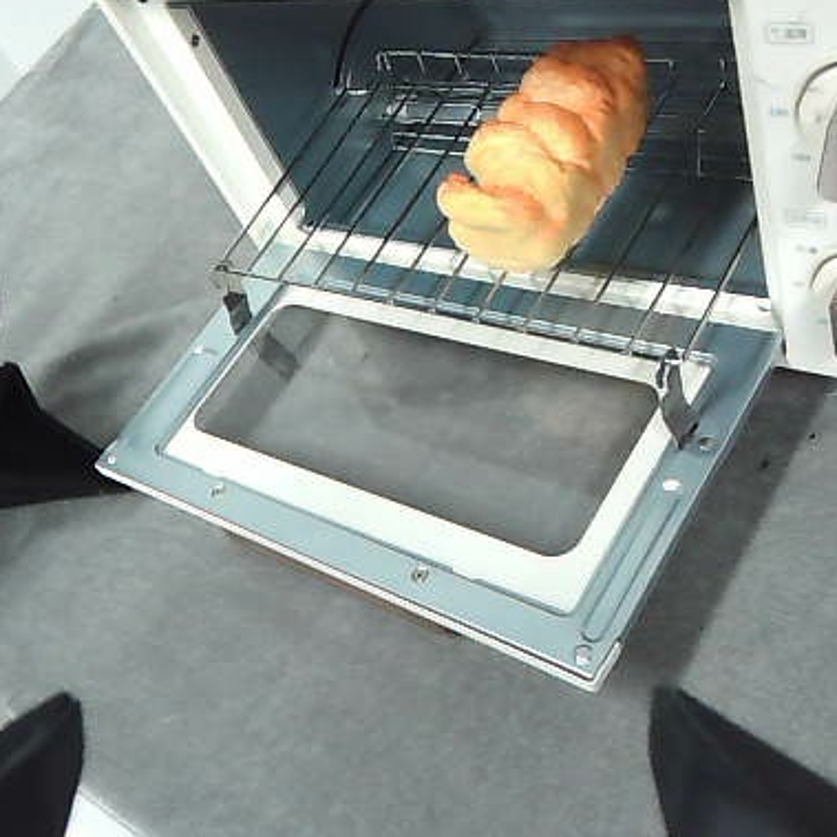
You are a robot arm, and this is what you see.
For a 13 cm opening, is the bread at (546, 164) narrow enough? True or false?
true
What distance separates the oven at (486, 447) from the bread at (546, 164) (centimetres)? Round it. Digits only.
14
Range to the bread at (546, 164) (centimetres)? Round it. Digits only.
38
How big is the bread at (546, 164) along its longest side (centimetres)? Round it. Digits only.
11
